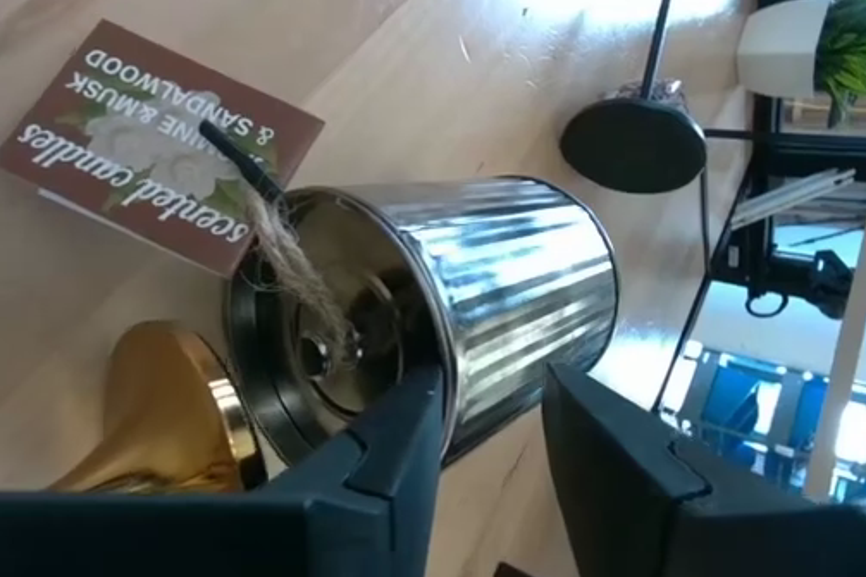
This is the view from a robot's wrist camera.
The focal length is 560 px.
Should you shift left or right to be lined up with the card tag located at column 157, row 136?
Left
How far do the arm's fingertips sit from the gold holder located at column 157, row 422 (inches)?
~2.4 in
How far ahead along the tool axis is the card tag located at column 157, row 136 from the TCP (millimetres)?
~17 mm
